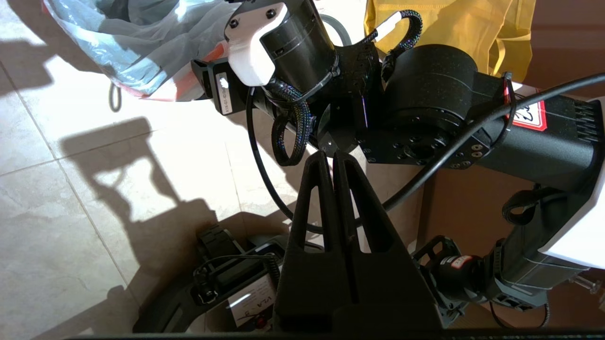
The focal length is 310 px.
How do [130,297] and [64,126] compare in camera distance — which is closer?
[64,126]

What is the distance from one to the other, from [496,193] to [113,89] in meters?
1.190

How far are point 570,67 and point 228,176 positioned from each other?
90.2 centimetres

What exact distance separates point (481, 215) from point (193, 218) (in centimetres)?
104.2

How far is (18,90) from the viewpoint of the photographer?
19.27 inches

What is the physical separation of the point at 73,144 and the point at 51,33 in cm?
18.4

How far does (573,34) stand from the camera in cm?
74.1

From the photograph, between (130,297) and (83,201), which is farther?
(130,297)

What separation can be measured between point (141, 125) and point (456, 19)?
71.5cm

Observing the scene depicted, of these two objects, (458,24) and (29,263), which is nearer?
(29,263)

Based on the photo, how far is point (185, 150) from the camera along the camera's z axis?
0.679 meters

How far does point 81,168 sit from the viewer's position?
0.575 metres

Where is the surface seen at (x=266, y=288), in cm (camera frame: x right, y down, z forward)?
(-6.8, 23.1, 61.0)

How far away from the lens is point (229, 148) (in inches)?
29.24

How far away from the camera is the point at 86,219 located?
0.612 m

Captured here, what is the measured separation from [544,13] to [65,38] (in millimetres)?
1046

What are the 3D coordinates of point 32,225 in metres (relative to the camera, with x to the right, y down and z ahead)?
(-0.491, 0.097, 0.563)

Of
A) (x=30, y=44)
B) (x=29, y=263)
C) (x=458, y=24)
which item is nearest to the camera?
(x=30, y=44)

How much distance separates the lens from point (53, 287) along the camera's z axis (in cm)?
62.1

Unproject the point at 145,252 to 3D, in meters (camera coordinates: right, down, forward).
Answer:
(-0.359, 0.186, 0.709)

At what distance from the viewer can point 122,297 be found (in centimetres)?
71.2

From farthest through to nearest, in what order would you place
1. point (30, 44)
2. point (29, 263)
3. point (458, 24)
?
point (458, 24) → point (29, 263) → point (30, 44)

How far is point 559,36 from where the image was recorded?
760 mm
